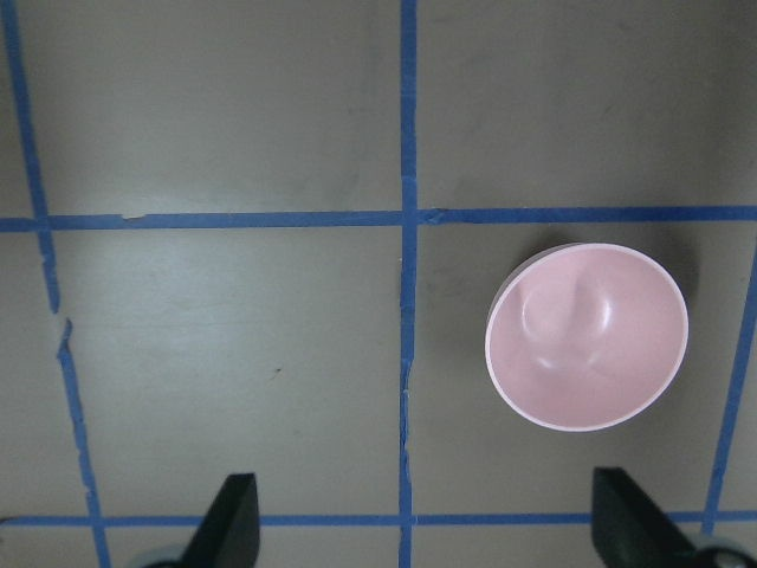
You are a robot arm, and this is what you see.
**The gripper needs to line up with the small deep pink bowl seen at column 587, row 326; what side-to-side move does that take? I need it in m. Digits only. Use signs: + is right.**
+0.127

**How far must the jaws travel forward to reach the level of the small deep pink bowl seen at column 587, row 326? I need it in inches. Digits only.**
8.6

